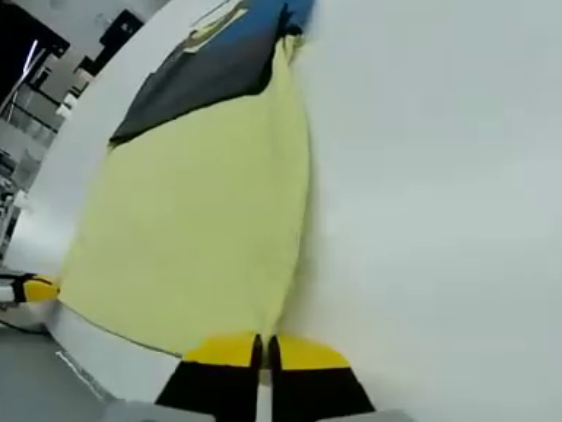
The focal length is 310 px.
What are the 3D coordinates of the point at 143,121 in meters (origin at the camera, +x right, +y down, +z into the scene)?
(-0.176, -0.113, 0.354)

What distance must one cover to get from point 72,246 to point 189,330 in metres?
0.311

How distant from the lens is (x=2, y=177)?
382.4cm

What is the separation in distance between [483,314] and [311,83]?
17.0 centimetres

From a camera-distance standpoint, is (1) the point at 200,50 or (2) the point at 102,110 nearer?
(1) the point at 200,50

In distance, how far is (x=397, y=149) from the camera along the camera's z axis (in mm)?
135

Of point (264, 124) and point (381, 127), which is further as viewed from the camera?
point (264, 124)

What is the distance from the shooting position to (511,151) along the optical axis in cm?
9.9

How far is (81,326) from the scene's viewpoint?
0.252m

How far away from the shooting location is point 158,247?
0.208m

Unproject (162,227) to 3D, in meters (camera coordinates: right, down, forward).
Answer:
(-0.087, 0.013, 0.216)

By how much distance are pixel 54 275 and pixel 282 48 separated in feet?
1.421

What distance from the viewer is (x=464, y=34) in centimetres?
13.3

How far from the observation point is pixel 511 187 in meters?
0.095

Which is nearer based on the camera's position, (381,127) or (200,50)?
(381,127)

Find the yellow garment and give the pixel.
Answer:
(202,216)

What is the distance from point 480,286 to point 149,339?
18.5cm

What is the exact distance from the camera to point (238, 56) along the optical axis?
0.272 metres
